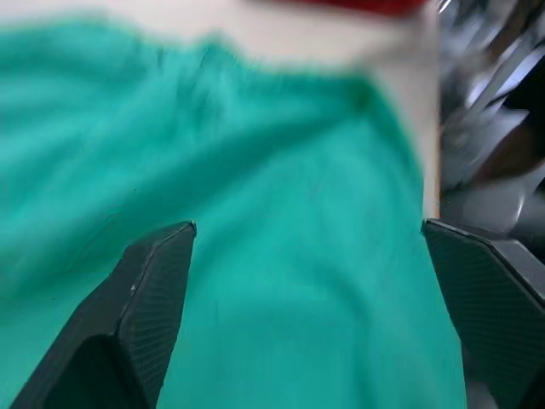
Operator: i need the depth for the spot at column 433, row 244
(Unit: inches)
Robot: I'd say 3.7 inches.
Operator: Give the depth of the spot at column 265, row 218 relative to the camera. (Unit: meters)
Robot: It's 0.186 meters away.
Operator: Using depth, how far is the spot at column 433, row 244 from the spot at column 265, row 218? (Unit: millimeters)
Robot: 104 millimeters
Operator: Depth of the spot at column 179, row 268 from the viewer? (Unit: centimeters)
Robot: Roughly 8.7 centimeters.
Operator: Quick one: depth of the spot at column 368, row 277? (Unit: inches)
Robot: 6.7 inches.
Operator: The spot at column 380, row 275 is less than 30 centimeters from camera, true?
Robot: Yes.
